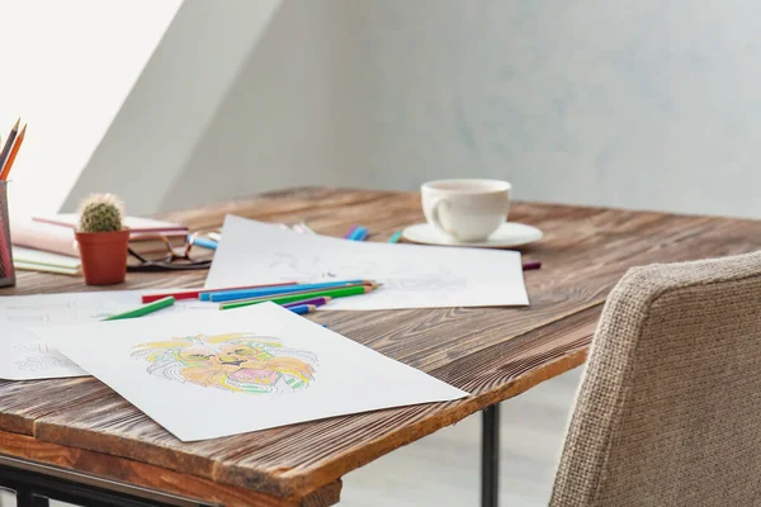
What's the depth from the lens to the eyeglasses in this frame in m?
1.82 metres

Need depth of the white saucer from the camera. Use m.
1.87 metres

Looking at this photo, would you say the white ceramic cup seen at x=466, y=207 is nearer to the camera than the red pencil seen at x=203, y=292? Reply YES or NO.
NO

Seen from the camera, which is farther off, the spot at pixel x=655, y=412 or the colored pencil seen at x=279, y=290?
the colored pencil seen at x=279, y=290

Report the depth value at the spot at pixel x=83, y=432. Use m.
1.22 metres

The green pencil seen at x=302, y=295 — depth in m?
1.57 metres

